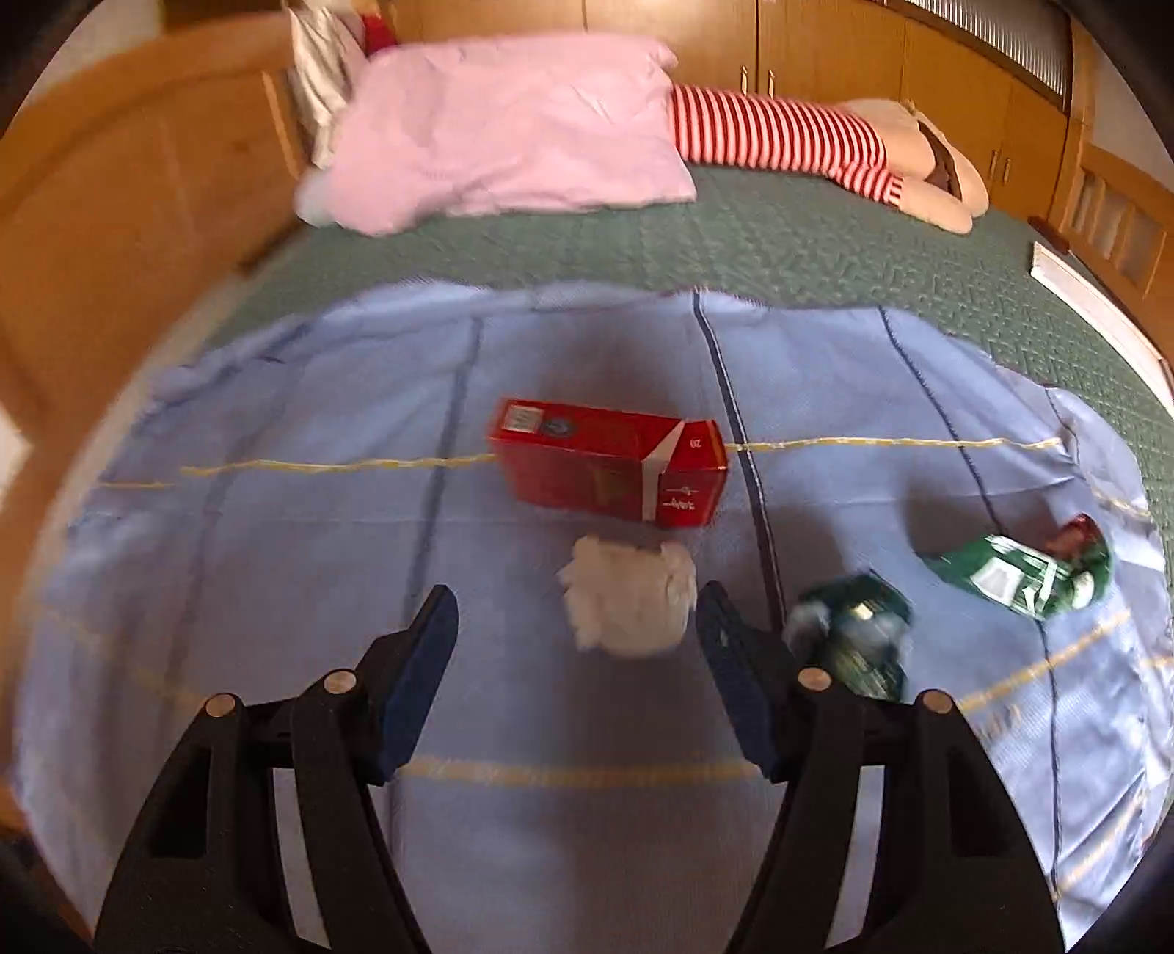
To put the red-and-white striped plush toy @ (793,147) at the red cigarette box @ (613,461), which way in the frame must it move? Answer with up or down.

Down

If the pink pillow @ (507,132) had to go to where the red cigarette box @ (613,461) is, what would the move be in the camera's left/right, up/down and forward/back directions? Measure in cm.

10.6 centimetres right, then 43.1 centimetres down, then 27.2 centimetres back

Along the camera's axes, how far is it from the red cigarette box @ (613,461) to the crumpled white tissue @ (630,601) in each of left/right, up/down and forward/back? Measure in cm.

0.9 centimetres right, then 5.8 centimetres down, then 1.3 centimetres forward

which direction does the red-and-white striped plush toy @ (793,147) need to be dragged to reach the red cigarette box @ (613,461), right or left?

Left

How does the red-and-white striped plush toy @ (793,147) compare with the crumpled white tissue @ (630,601) in distance from the camera? Answer closer or farther.

Farther

